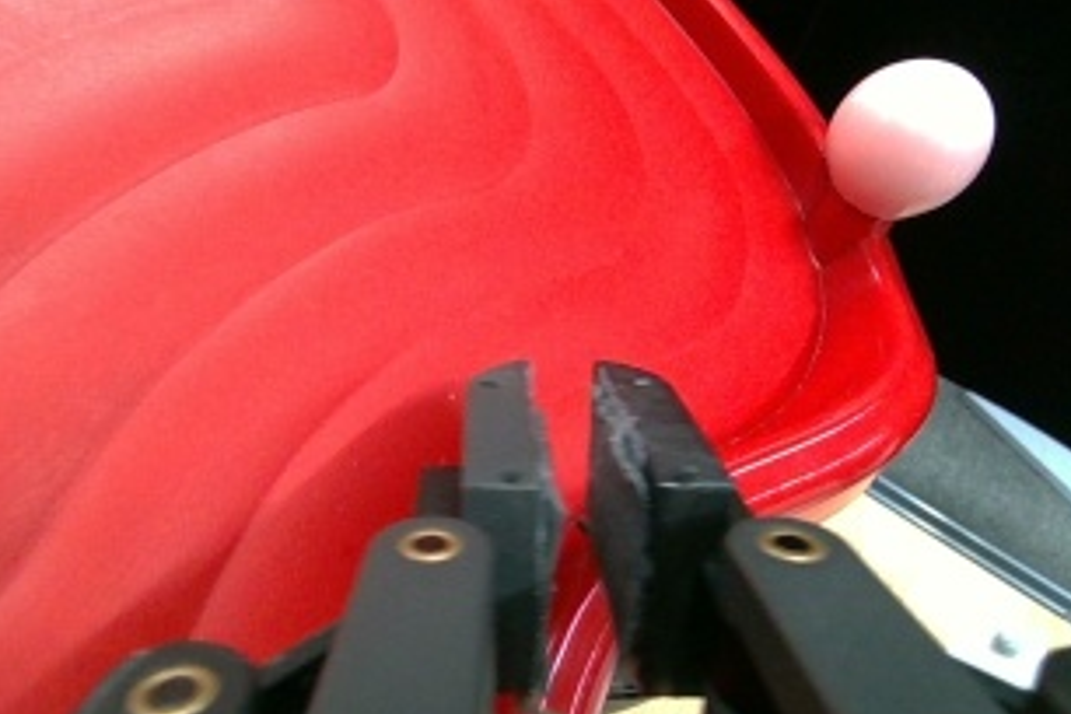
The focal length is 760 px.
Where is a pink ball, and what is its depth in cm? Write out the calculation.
Location: (911, 138)
Opposite edges: (859, 87), (960, 188)
Size in pixels = sqrt((960 - 859)^2 + (188 - 87)^2) = 143 px
True size: about 3.1 cm
Distance from the camera = focal length * true size / size in pixels = 760 * 3.1 / 143 = 16.5 cm
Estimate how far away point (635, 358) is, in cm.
14.7
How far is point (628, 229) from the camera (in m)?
0.158
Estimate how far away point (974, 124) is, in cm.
15.6
